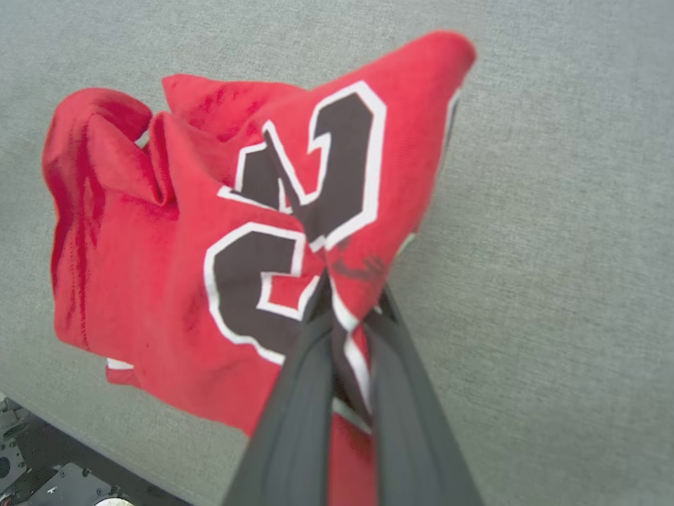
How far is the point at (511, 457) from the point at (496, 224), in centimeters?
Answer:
around 11.7 cm
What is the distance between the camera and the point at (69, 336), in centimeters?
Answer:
around 18.6 cm
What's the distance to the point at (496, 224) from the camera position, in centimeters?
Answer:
around 18.3 cm
